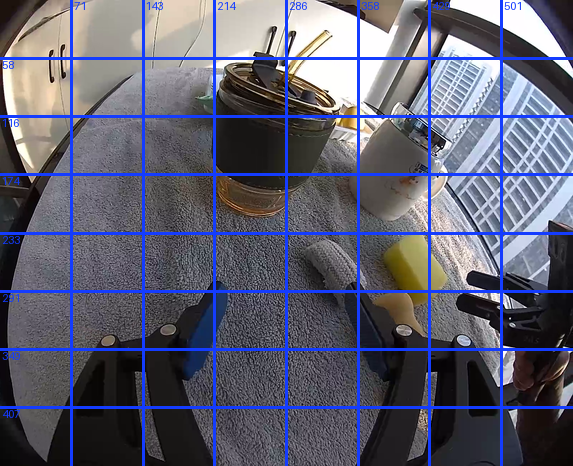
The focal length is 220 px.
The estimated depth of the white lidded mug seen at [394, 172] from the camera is 19.9 centimeters.
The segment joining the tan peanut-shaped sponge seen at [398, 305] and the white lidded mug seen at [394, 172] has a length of 13.1 centimeters.
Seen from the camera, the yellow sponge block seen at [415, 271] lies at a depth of 17.5 centimeters.
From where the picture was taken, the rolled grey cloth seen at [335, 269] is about 15.9 centimeters away.
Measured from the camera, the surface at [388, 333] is 7.2 centimeters away.
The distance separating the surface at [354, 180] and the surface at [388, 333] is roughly 20.7 centimeters.
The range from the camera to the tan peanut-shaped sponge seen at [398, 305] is 13.6 centimeters.
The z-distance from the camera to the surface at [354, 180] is 24.9 centimeters.
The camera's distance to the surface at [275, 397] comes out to 11.0 centimeters.
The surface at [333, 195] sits 23.7 centimeters from the camera.
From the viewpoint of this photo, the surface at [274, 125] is 11.7 centimeters away.
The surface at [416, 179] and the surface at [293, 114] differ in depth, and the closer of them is the surface at [293, 114].
